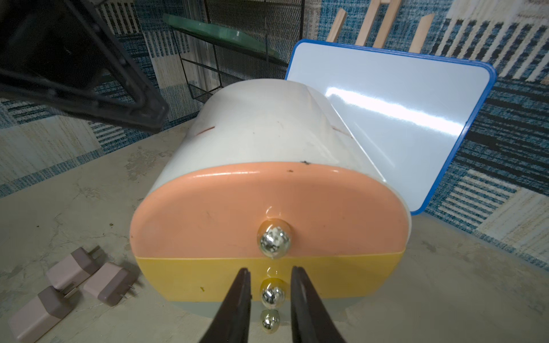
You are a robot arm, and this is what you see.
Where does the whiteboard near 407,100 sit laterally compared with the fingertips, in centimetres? 20.5 right
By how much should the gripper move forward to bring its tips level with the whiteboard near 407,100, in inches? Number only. 9.7
